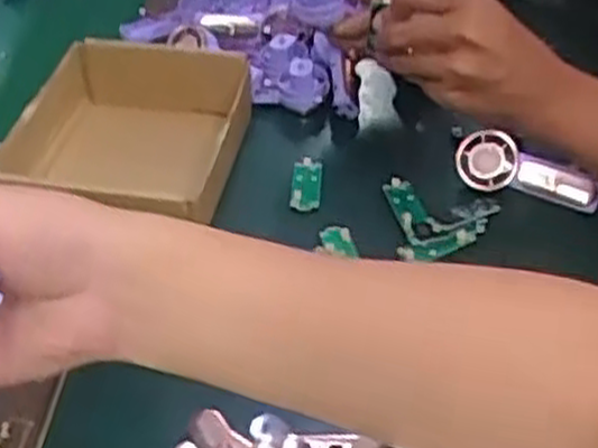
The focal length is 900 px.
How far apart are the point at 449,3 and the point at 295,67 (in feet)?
0.465

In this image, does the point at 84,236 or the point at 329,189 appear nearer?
the point at 84,236

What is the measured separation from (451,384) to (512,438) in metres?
0.035

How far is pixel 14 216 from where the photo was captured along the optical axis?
0.356 m

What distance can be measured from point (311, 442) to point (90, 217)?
0.173 meters

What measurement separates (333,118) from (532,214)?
0.157 meters

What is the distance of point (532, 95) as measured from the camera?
1.820 ft

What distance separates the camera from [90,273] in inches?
14.48

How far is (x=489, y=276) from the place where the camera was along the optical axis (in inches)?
16.30

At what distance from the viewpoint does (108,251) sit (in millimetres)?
375

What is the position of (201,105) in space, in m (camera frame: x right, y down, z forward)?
(-0.071, -0.086, 0.646)

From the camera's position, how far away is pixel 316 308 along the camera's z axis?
0.389m

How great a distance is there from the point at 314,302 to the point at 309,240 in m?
0.188

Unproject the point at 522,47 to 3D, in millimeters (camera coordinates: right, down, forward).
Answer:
(131, -104, 534)

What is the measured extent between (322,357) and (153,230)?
0.303 feet

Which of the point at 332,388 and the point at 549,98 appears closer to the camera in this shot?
the point at 332,388

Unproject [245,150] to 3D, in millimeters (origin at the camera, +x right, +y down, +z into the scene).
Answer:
(-37, -51, 619)

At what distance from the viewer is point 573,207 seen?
0.595 m

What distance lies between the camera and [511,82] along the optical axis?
0.551 meters

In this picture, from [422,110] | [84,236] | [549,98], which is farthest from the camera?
[422,110]

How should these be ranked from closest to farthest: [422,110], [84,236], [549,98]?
[84,236] → [549,98] → [422,110]

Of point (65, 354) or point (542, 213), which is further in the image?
point (542, 213)

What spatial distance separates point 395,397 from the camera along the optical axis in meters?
0.392
